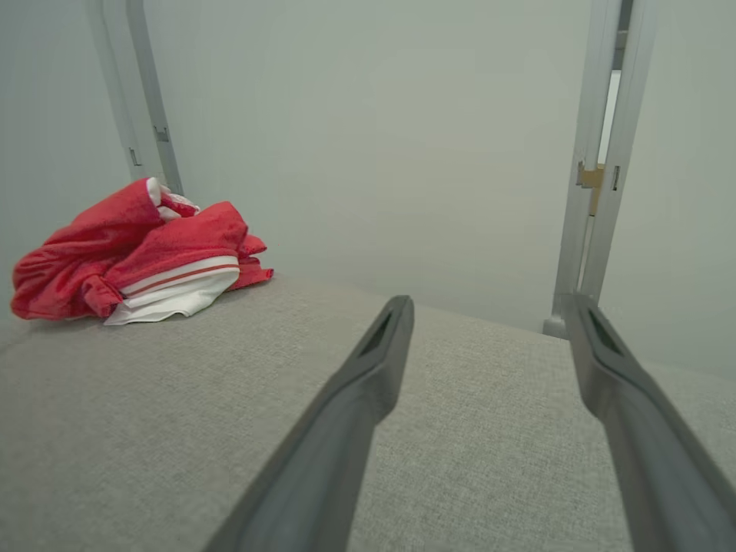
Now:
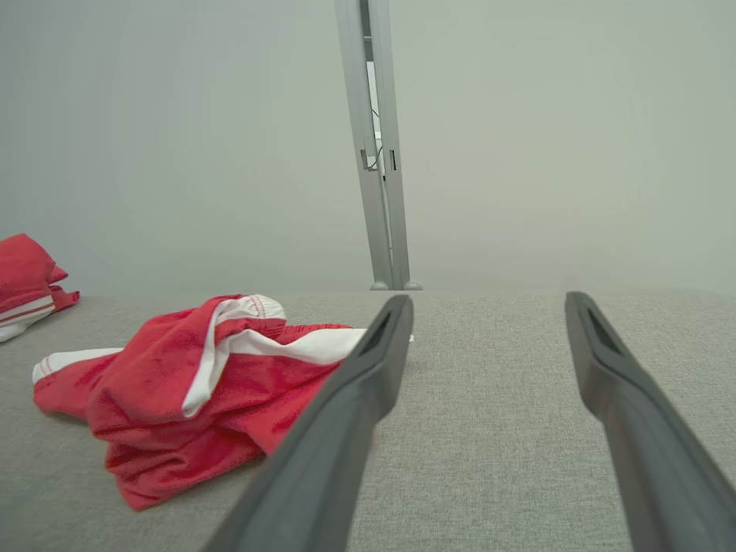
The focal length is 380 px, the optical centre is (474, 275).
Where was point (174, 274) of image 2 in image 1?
[354, 260]
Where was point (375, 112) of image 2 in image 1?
[607, 122]
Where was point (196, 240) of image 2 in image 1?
[381, 232]
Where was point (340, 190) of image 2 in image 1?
[541, 205]
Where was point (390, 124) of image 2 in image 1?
[624, 137]
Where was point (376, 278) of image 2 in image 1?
[555, 311]
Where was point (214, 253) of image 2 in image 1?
[395, 248]
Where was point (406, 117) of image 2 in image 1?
[647, 129]
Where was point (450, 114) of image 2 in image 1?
[710, 130]
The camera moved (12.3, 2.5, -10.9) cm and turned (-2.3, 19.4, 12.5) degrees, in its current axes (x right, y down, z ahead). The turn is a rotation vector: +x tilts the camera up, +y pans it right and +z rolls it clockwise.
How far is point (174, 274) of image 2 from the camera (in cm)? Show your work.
In image 1: (354, 260)
Lens distortion: small
With the camera's turn undone = (354, 260) rotated by (2.3, -19.4, -12.5) degrees = (187, 288)
Shift in y = 288 - 274 = 14 px
Pixels from centre = 288 - 275 = 13 px
Depth = (focal length · move down - pixels from centre · move ahead) / shift = (380 · 2.5 - 13 · (-10.9)) / 14 = (950 - (-141.7)) / 14 = 1091.7 / 14 = 78.0 cm
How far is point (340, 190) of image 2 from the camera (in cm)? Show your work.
In image 1: (541, 205)
Lens distortion: small
With the camera's turn undone = (541, 205) rotated by (2.3, -19.4, -12.5) degrees = (393, 190)
Shift in x = 393 - 340 = 53 px
Pixels from centre = 393 - 474 = -81 px
Depth = (focal length · move right - pixels from centre · move ahead) / shift = (380 · 12.3 - (-81) · (-10.9)) / 53 = (4674 - 882.9) / 53 = 3791.1 / 53 = 71.5 cm
